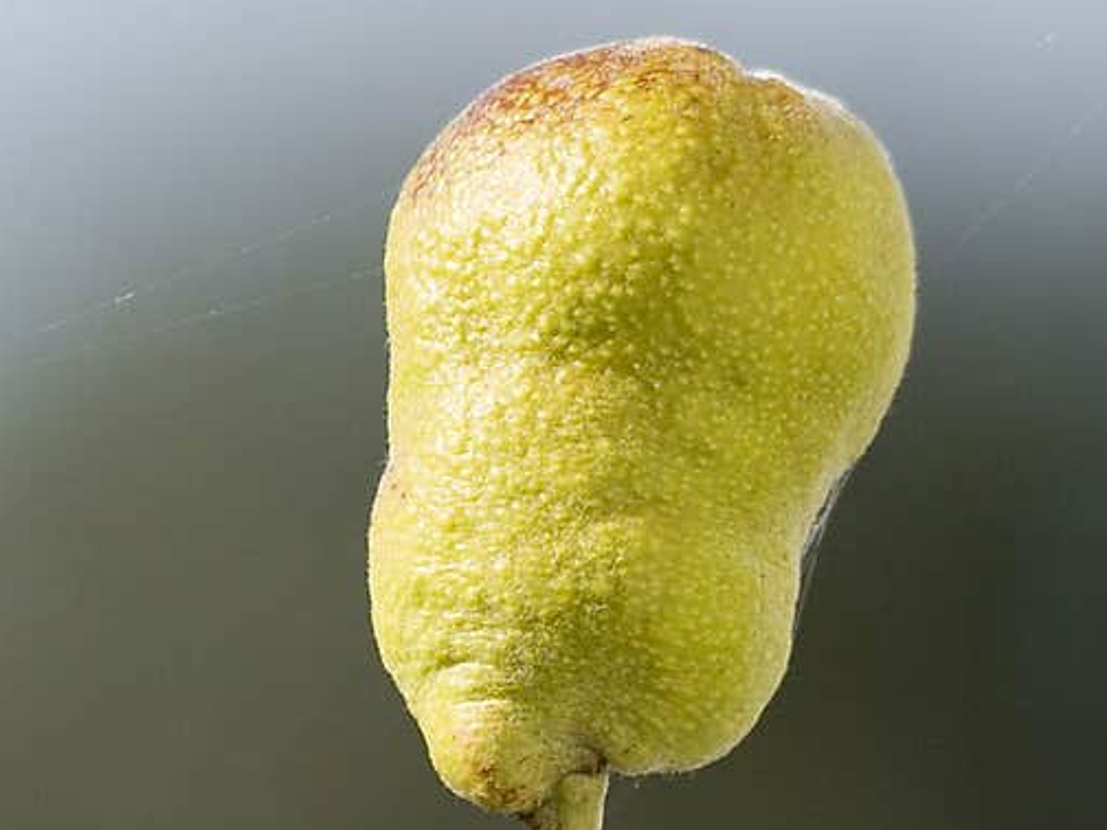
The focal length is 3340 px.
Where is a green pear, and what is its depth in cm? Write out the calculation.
Position in the image: (622, 405)
Endpoints: (515, 811), (719, 53)
Size in pixels = √((719 - 515)² + (811 - 53)²) = 785 px
Real size ≈ 5.0 cm
Distance = focal length × real size / size in pixels = 3340 × 5.0 / 785 = 21.3 cm
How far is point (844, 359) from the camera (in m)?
0.216
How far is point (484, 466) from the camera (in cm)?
21.1
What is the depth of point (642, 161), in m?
0.210
